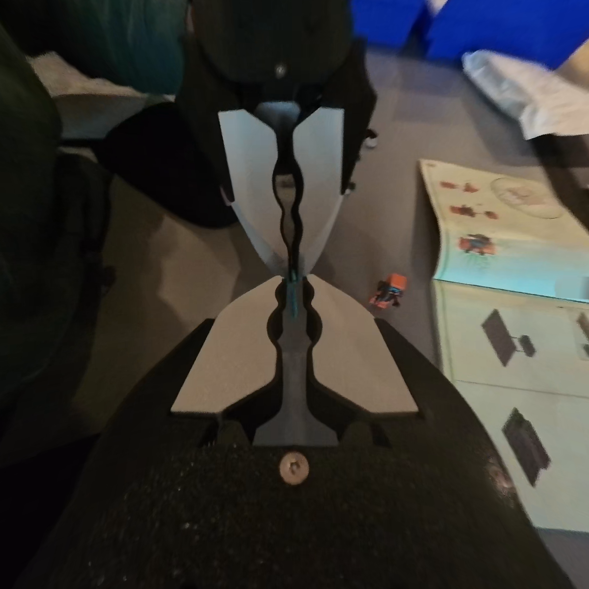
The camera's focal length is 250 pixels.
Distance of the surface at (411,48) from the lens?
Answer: 17.8 in.
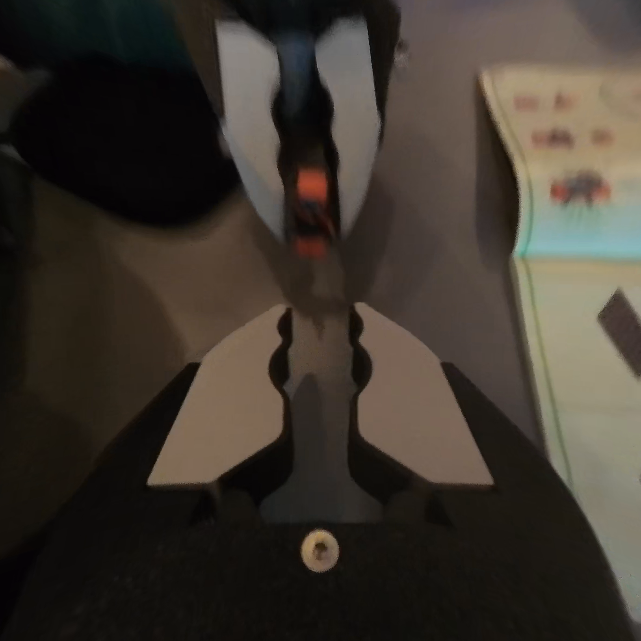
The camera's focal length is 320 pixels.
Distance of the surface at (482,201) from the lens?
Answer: 9.3 in.
